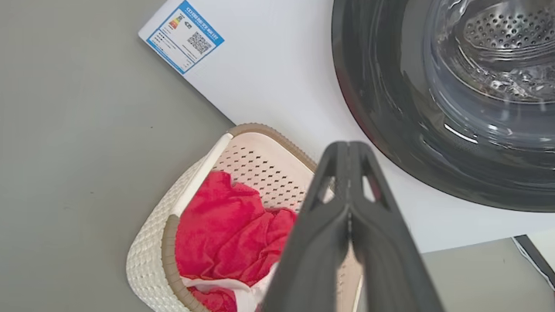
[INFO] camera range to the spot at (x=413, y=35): 40.1 centimetres
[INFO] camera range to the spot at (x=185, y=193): 39.7 centimetres
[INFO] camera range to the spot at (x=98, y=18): 56.8 centimetres
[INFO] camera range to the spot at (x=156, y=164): 55.8 centimetres
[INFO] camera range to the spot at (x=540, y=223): 53.2 centimetres
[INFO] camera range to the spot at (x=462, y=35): 40.4 centimetres
